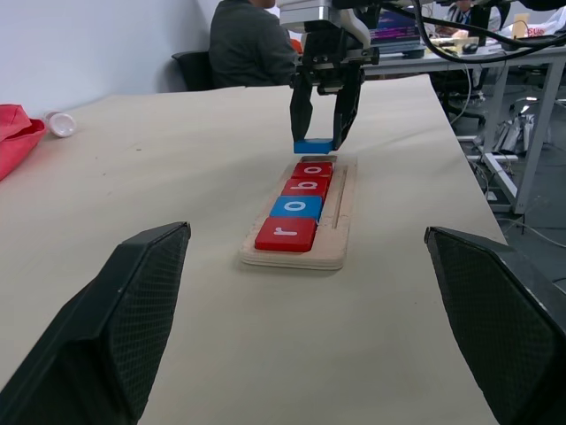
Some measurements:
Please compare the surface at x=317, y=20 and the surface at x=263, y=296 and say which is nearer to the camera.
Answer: surface at x=263, y=296
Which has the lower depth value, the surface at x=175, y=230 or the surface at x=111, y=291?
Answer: surface at x=111, y=291
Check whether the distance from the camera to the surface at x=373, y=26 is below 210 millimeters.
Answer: No
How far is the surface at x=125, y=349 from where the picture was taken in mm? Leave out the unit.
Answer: 62
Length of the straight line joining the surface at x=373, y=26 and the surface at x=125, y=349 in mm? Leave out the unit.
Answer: 319
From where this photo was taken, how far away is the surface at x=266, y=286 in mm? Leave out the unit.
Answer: 185
